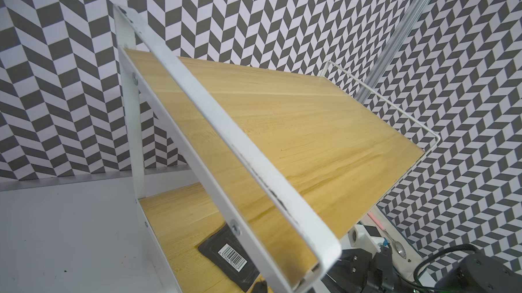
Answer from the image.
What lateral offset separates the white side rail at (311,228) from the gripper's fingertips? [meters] It comes to 0.016 meters right.
